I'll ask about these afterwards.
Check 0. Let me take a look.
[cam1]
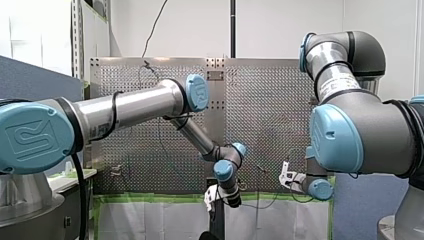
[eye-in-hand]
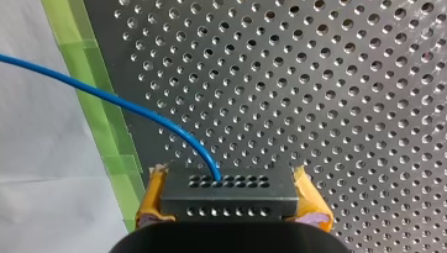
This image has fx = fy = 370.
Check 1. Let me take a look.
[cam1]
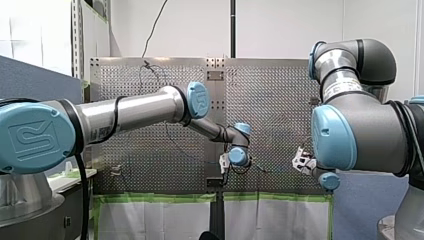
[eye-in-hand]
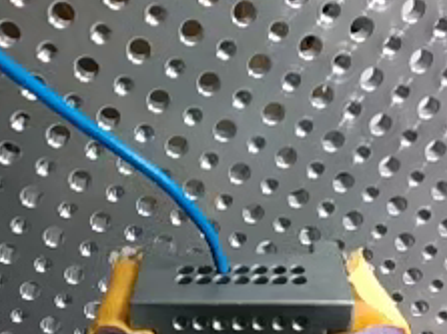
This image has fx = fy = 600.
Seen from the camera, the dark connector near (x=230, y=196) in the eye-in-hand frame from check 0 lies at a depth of eleven centimetres.
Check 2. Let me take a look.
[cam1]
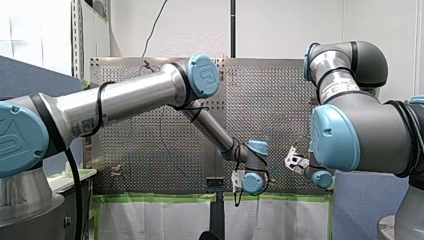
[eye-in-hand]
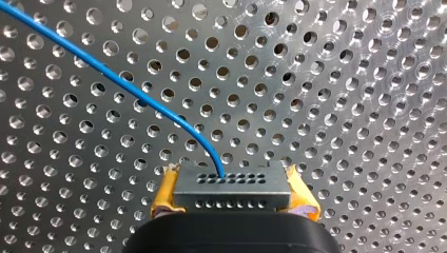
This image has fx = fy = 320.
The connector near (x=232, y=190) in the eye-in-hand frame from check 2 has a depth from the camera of eleven centimetres.
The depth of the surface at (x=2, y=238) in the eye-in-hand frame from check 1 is twenty-five centimetres.
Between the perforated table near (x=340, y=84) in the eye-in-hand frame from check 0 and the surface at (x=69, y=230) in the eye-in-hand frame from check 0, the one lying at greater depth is the surface at (x=69, y=230) in the eye-in-hand frame from check 0.
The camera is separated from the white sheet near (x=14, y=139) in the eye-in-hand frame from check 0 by forty-four centimetres.
